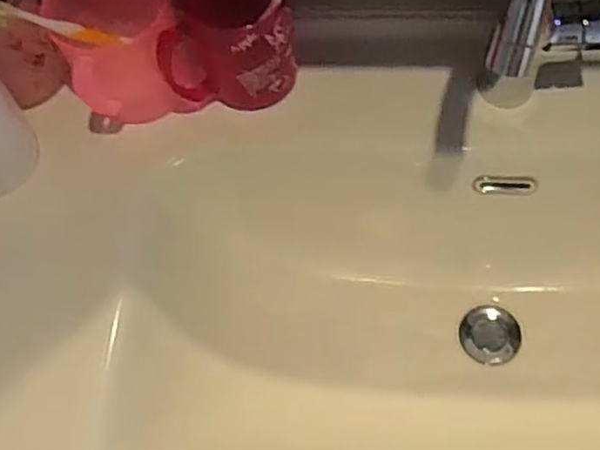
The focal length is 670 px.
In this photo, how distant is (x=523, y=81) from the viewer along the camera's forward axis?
571 millimetres

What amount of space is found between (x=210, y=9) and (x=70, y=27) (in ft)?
0.342

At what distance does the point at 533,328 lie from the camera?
641 millimetres

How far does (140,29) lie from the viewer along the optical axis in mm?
552

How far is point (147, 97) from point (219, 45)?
0.094 metres

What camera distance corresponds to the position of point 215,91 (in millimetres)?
598

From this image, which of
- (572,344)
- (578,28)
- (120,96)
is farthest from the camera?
(572,344)

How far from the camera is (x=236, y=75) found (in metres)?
0.547

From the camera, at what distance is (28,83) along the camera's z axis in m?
0.608

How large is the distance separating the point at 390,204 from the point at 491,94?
134 millimetres

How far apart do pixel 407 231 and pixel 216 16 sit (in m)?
0.260

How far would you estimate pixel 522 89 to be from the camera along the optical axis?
0.569 m

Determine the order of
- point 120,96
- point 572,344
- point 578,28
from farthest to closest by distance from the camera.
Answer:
point 572,344 → point 120,96 → point 578,28

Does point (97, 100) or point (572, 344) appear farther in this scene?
point (572, 344)

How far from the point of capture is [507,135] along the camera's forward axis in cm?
57.4

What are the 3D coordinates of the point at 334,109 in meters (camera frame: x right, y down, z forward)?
(0.032, -0.102, 0.602)

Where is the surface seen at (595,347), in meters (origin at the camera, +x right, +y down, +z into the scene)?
(0.282, 0.117, 0.622)

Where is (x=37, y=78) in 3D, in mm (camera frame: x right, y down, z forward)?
(-229, -128, 614)

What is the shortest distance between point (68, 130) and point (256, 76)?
0.578ft

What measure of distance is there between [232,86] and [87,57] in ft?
0.367

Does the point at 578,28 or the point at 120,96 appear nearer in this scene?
the point at 578,28

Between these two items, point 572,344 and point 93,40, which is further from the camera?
point 572,344

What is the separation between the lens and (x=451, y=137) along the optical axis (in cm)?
57.1
